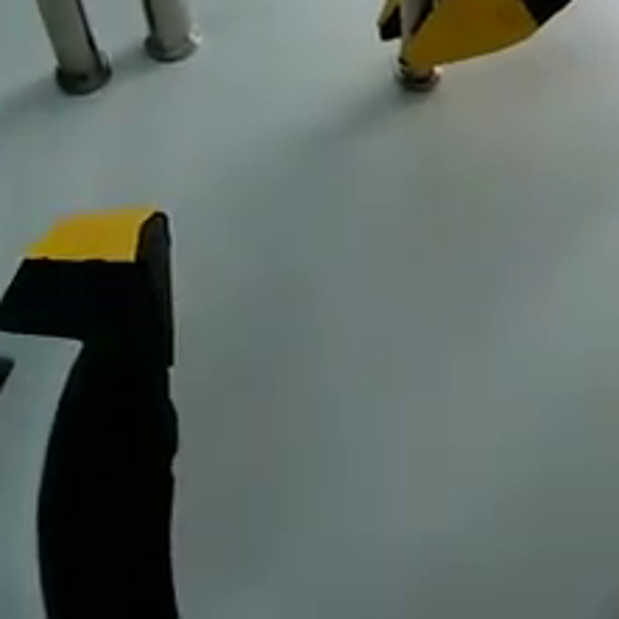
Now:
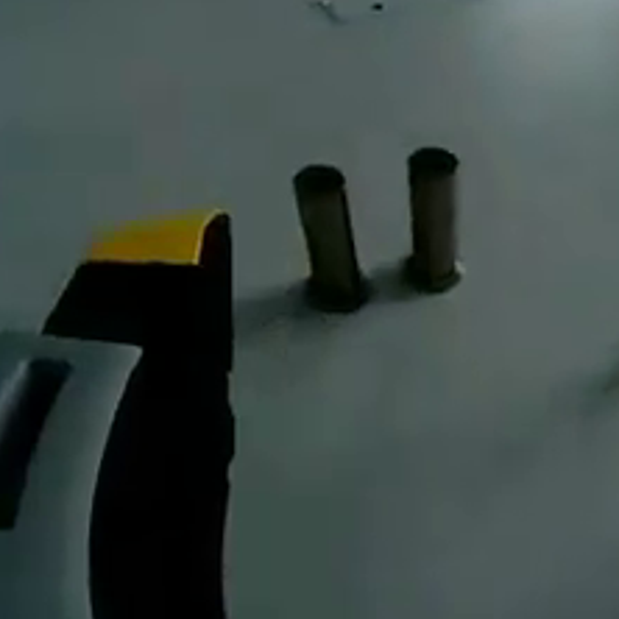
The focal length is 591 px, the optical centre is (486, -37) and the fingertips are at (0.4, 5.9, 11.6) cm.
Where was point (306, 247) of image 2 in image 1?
[47, 35]
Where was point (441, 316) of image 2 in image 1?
[179, 80]
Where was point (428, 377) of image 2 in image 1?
[164, 137]
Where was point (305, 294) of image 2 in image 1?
[55, 83]
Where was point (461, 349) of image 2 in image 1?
[200, 107]
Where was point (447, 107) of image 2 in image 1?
out of view
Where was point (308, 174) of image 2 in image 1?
out of view
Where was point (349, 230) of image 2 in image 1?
[80, 4]
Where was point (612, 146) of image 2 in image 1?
out of view
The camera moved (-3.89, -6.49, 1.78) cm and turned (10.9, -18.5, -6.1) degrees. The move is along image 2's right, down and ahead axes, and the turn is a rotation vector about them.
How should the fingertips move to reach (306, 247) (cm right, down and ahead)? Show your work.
Same point in image 1: (47, 35)
Lens distortion: too large to triangulate
Estimated depth ≈ 20.1 cm
Right of the camera ≈ -6.9 cm
Down from the camera ≈ 10.9 cm
Offset = (right, down, depth) − fingertips = (-6.9, 10.9, 20.1) − (0.4, 5.9, 11.6) = (-7.3, 5.0, 8.5) cm
If I closed now, would that point be between the fingertips? no
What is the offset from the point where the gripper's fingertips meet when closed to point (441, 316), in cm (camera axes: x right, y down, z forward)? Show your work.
Same point in image 1: (179, 80)
Lens distortion: too large to triangulate
Estimated depth ≈ 20.9 cm
Right of the camera ≈ -1.8 cm
Down from the camera ≈ 14.3 cm
Offset = (right, down, depth) − fingertips = (-1.8, 14.3, 20.9) − (0.4, 5.9, 11.6) = (-2.2, 8.4, 9.3) cm
If I closed now, would that point be between the fingertips? no
